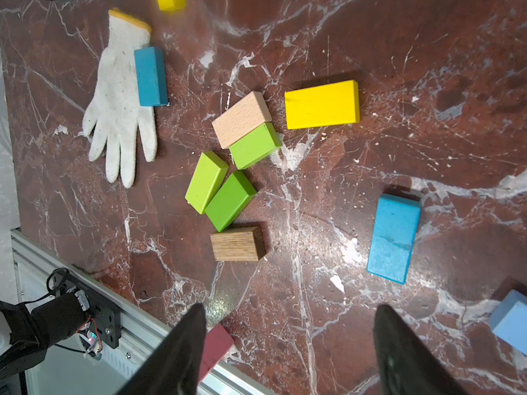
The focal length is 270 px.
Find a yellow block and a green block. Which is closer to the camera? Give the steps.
Yellow block: pixel (325, 105), depth ≈ 21.7 cm
Green block: pixel (238, 192), depth ≈ 26.9 cm
Compare the depths: 21.7 < 26.9
Closer to the camera: yellow block
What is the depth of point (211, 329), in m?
0.32
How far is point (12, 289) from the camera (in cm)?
63.4
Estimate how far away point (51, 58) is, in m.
0.44
